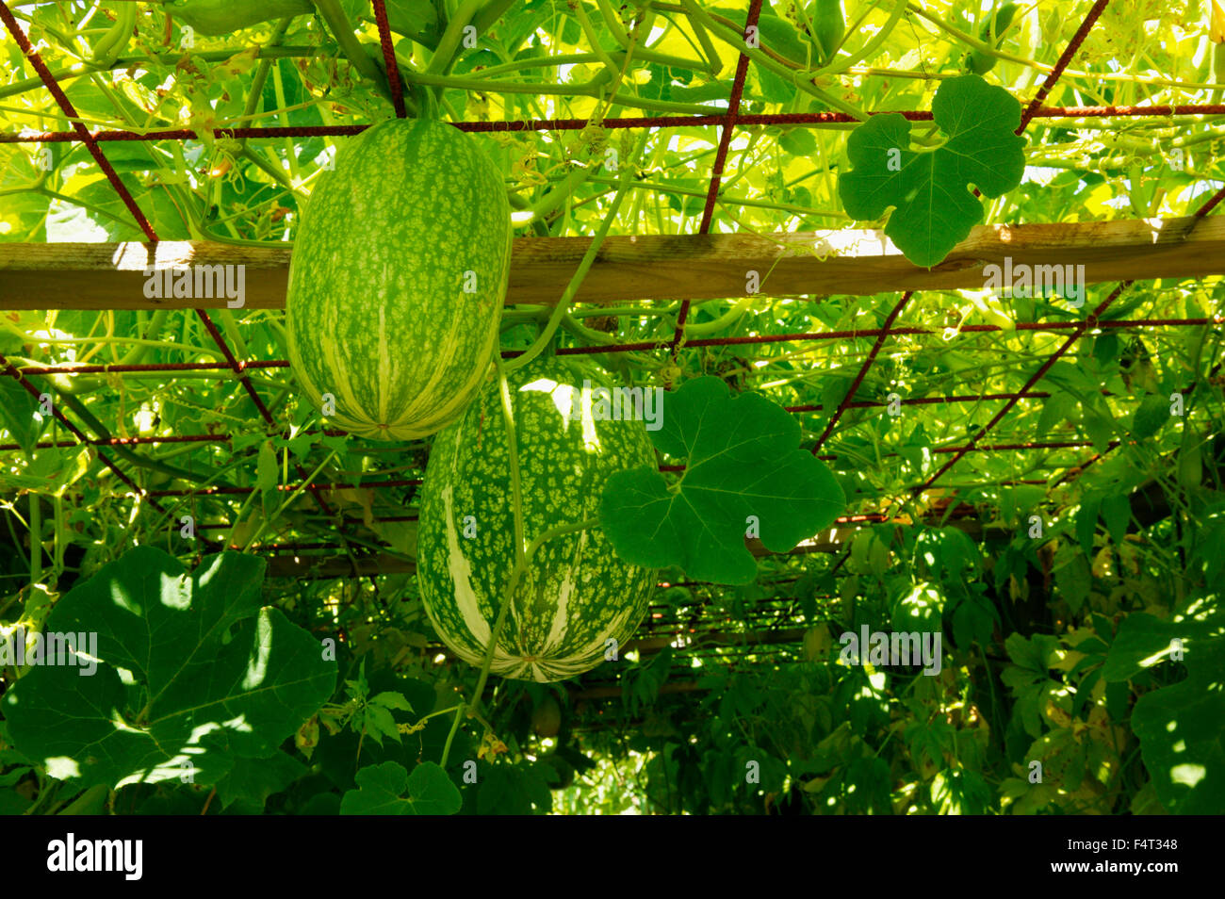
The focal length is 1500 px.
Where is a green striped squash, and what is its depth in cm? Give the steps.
Location: (399, 281)
Edges: (374, 435), (428, 122)
Apparent span = sqrt((428 - 374)^2 + (435 - 122)^2) = 318 px
Actual span ≈ 25.6 cm
Depth = focal length * actual span / apparent span = 1500 * 25.6 / 318 = 120.8 cm
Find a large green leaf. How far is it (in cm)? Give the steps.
Location: (719, 487)
Edges: (604, 530), (809, 453)
Apparent span = sqrt((809 - 604)^2 + (530 - 453)^2) = 219 px
Actual span ≈ 18.8 cm
Depth = focal length * actual span / apparent span = 1500 * 18.8 / 219 = 128.8 cm
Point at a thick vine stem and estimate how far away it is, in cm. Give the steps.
Location: (576, 277)
Edges: (513, 370), (642, 139)
Apparent span = sqrt((642 - 513)^2 + (370 - 139)^2) = 265 px
Actual span ≈ 23.5 cm
Depth = focal length * actual span / apparent span = 1500 * 23.5 / 265 = 133.0 cm
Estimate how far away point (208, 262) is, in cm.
135.1
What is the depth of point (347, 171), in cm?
122.6
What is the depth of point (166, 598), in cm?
149.1
